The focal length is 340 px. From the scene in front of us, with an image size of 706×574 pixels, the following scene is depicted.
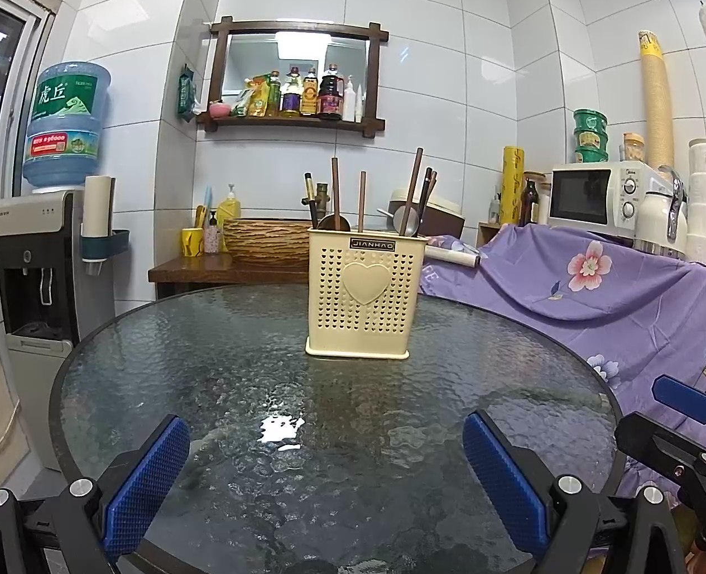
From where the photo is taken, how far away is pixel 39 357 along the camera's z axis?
0.667 meters

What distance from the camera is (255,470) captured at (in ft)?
0.690

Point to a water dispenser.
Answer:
(49, 265)

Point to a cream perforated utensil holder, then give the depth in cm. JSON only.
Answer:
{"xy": [360, 299], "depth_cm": 40.9}

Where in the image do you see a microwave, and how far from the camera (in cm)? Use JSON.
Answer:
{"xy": [601, 201], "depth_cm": 87.5}

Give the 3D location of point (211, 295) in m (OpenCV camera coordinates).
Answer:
(-0.292, 0.015, 0.666)

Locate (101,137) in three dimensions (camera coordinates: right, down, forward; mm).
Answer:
(-811, -522, 829)

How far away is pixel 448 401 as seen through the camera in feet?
1.103

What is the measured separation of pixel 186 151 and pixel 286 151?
0.410 m

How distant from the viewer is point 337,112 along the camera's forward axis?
1.219 m

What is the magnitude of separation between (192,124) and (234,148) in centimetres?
21.3

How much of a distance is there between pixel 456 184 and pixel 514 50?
35.33 inches

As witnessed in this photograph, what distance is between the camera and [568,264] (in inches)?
35.94

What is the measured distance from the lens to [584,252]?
0.860 metres

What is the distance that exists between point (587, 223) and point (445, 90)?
88.5 cm

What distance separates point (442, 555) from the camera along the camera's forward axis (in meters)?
0.148

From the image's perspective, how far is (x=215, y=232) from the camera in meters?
1.213

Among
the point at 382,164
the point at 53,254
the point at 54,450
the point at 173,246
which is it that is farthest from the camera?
the point at 382,164

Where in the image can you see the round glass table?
(239, 366)

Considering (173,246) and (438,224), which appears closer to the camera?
(173,246)

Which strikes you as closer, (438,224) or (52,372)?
(52,372)
